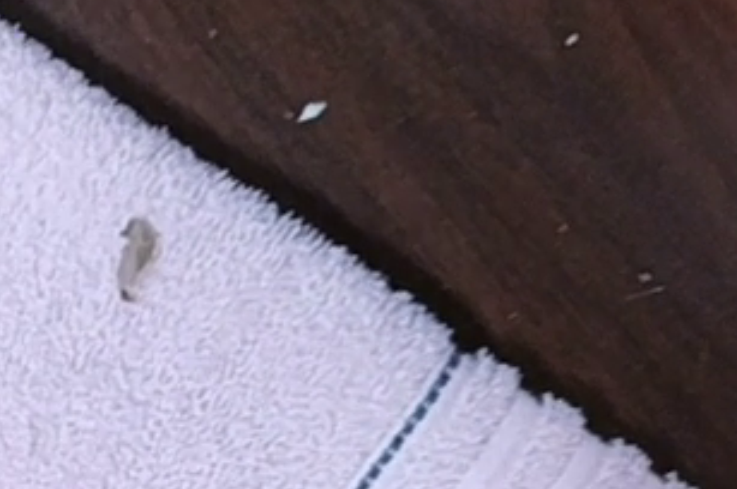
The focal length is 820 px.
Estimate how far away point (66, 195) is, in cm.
14.9
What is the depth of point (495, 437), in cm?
15.4
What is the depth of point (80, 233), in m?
0.149
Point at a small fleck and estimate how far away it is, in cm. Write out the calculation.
Location: (135, 260)
Opposite edges: (132, 301), (143, 217)
Size in the image = √((143 - 132)² + (301 - 217)²) = 85 px
Physical size ≈ 1.6 cm
Depth = focal length · physical size / size in the image = 820 · 1.6 / 85 = 15.4 cm
